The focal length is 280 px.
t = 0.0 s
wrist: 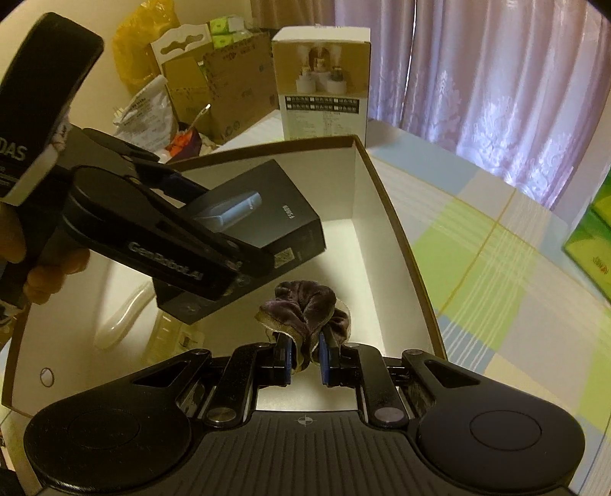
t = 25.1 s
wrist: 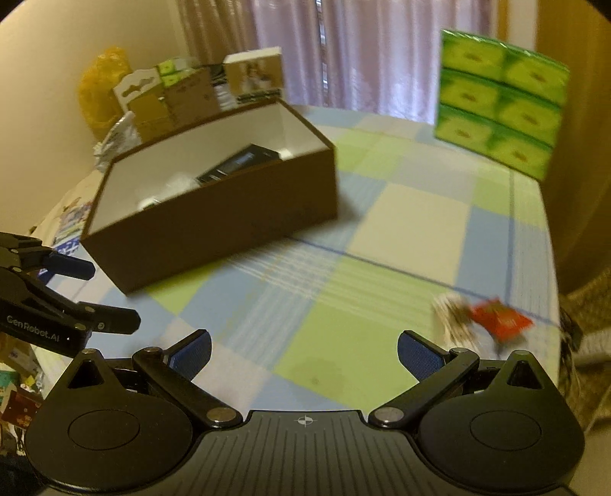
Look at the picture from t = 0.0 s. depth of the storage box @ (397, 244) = 7.4 inches
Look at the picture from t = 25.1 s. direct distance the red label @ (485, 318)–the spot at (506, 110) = 16.5 inches
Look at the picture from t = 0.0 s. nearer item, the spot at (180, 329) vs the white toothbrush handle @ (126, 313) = the spot at (180, 329)
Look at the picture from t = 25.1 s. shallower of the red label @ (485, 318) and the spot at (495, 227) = the red label @ (485, 318)
